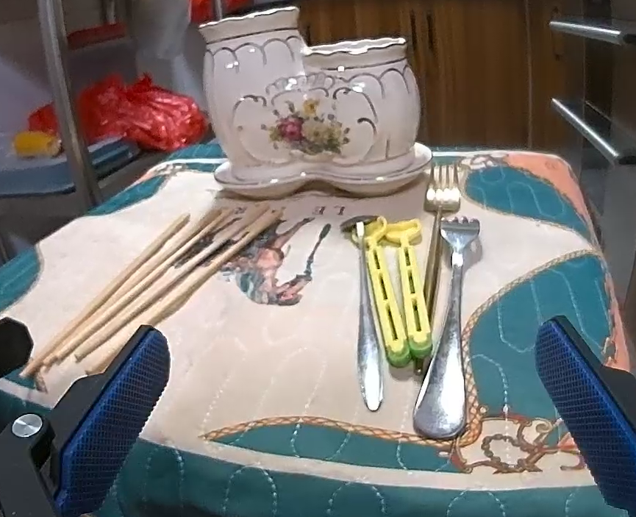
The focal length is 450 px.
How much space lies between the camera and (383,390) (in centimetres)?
17.9

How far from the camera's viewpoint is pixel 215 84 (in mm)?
324

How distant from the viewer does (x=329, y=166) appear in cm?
35.1

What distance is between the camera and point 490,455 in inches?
5.51

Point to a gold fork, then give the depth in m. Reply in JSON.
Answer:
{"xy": [441, 201], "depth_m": 0.328}

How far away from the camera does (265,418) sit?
17.2cm

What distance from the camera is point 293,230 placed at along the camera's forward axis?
1.049 feet

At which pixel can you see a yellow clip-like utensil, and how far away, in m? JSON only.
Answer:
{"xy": [410, 284], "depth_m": 0.229}

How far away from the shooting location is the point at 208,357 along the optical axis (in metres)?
0.21

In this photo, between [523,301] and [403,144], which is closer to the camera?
[523,301]

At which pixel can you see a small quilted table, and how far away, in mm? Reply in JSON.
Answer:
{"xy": [279, 487], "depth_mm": 145}

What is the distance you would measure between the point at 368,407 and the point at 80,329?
0.17 meters

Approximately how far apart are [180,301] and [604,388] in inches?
8.89

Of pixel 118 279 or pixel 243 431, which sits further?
pixel 118 279

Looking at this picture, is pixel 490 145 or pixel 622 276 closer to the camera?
pixel 622 276

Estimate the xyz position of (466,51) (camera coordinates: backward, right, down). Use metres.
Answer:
(-1.485, 0.546, -0.756)

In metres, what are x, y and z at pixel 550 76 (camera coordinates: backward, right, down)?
(-1.163, 0.704, -0.540)

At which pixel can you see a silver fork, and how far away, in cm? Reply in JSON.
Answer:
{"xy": [448, 355], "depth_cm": 18.1}

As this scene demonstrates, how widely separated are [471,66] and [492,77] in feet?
0.30

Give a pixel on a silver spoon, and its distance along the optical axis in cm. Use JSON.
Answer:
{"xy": [369, 326], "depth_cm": 21.3}

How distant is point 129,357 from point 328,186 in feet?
0.99

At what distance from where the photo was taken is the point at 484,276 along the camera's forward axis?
23.3cm

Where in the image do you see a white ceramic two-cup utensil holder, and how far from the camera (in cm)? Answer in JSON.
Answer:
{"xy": [309, 109], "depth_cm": 32.1}
